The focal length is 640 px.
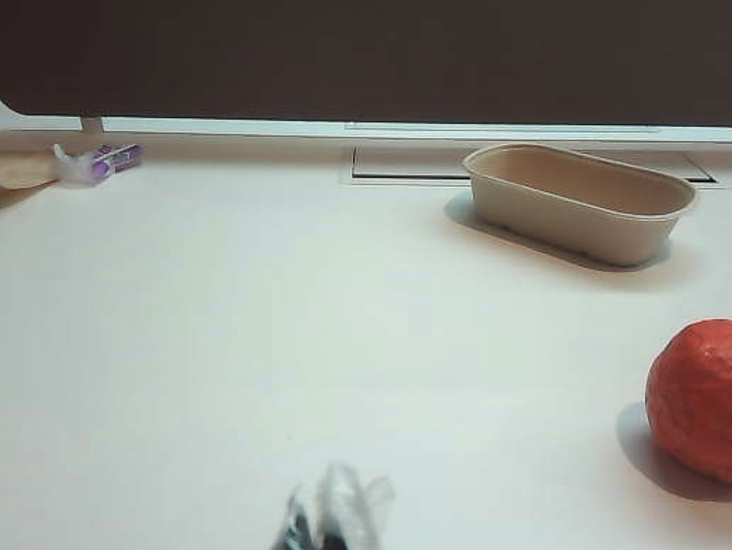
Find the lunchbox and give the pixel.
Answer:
(577, 198)

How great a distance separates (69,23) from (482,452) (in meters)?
0.651

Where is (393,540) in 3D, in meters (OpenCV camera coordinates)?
(0.012, 0.114, 0.276)

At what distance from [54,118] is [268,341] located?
1.887ft

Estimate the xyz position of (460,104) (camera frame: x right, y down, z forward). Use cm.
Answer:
(10.9, -19.6, 74.5)

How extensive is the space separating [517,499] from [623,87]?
22.75 inches

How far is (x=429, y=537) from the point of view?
0.277 metres

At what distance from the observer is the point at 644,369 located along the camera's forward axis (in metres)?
0.382

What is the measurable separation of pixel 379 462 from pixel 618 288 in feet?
0.809

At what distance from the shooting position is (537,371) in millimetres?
380

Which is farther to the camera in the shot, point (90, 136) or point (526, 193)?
point (90, 136)

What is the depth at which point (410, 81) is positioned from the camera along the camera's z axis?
0.732m

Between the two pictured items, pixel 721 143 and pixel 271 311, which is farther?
pixel 721 143

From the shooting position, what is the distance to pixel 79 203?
0.594 metres

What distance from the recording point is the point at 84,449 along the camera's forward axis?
0.323 m

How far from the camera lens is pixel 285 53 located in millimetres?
719

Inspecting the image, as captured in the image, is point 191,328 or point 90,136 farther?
point 90,136

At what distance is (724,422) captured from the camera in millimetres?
277
